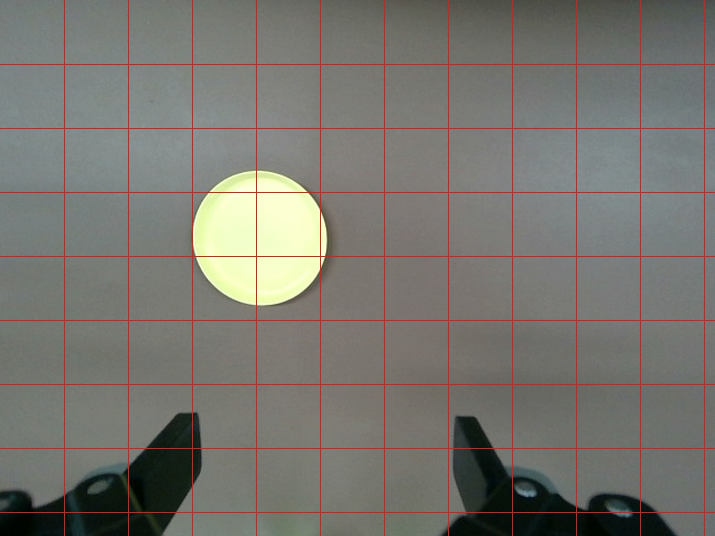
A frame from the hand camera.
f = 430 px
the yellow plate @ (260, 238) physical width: 189 millimetres.
